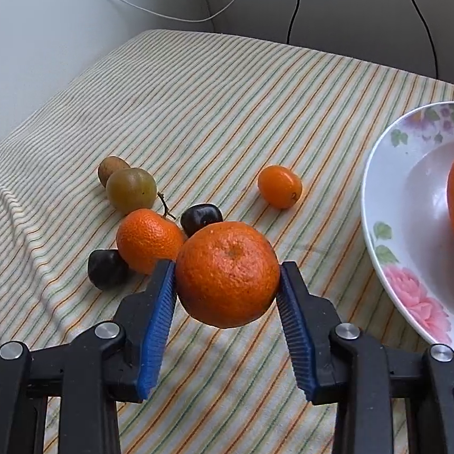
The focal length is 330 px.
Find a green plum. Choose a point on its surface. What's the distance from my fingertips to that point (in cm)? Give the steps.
Where the fingertips would meet: pixel (224, 276), depth ~ 12.9 cm
Green plum: pixel (131, 188), depth ~ 20.4 cm
Forward = object depth - fingertip depth = 20.4 - 12.9 = 7.5 cm
Right of the fingertips ~ -6.0 cm
Down from the fingertips ~ -3.6 cm
Total distance = sqrt(forward**2 + right**2 + down**2) = sqrt(7.5**2 + (-6.0)**2 + (-3.6)**2) = 10.3 cm
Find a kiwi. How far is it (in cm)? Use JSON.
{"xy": [111, 169], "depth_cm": 22.6}
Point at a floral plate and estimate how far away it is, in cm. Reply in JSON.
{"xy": [405, 255], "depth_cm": 13.7}
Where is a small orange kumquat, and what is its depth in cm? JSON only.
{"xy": [280, 187], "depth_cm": 18.6}
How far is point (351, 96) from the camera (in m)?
0.250
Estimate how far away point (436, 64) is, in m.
0.373
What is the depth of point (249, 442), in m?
0.112
